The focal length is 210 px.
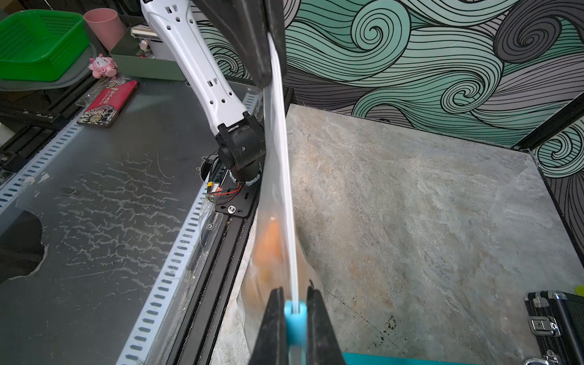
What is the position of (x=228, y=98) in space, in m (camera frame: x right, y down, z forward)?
(-0.106, -0.133, 0.359)

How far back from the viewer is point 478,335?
1.197ft

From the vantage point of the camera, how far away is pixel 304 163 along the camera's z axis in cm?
53.0

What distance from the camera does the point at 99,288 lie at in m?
0.375

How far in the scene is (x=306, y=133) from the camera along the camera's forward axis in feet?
1.897

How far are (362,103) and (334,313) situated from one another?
0.538m

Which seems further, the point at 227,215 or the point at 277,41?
the point at 227,215

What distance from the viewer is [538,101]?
525 mm

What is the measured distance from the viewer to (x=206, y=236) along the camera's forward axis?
1.406 feet

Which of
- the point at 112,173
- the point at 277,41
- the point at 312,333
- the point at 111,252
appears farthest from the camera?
the point at 112,173

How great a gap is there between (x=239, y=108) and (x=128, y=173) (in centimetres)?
31.5

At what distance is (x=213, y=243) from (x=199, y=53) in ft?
1.020

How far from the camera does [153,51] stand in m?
0.636

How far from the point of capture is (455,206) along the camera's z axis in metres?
0.489

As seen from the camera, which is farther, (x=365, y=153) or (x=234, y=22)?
(x=365, y=153)

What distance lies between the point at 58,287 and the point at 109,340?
130mm

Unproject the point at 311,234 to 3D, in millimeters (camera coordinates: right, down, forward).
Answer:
(43, 102, 442)
